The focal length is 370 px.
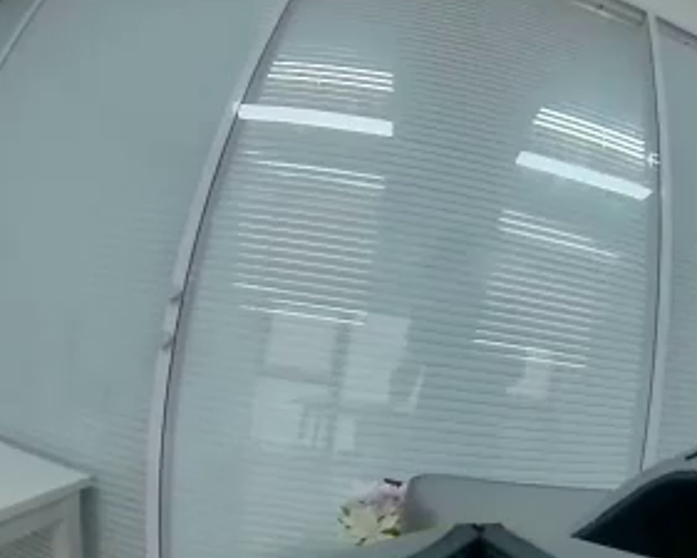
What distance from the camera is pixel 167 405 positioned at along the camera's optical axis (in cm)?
79.4

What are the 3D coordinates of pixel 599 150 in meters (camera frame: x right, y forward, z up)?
(0.621, 0.820, 0.367)

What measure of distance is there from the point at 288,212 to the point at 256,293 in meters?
0.19

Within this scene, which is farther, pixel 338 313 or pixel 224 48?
pixel 224 48

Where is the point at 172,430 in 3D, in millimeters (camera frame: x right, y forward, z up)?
(-396, 790, -308)

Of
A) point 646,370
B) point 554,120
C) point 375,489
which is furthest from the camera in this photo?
point 554,120

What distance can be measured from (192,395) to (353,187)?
0.57 meters

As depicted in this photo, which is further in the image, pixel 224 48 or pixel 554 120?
pixel 224 48

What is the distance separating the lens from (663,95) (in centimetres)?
82.4

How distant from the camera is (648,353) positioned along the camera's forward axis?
0.69 metres

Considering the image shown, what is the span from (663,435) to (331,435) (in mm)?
797

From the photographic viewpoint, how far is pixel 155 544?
28.40 inches

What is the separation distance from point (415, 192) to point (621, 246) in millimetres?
523

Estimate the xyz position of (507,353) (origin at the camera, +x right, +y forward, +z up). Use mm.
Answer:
(335, 740, -157)

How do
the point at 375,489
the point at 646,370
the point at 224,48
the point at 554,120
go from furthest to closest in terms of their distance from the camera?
the point at 224,48
the point at 554,120
the point at 646,370
the point at 375,489

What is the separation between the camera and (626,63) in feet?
2.89

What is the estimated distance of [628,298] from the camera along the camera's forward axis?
2.380ft

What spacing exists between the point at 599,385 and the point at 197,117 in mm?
1164

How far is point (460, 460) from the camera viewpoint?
0.70 m

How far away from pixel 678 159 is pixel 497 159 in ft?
1.84

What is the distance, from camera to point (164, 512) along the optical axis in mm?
752

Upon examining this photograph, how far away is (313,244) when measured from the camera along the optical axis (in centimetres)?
84.6

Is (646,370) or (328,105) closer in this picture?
(646,370)
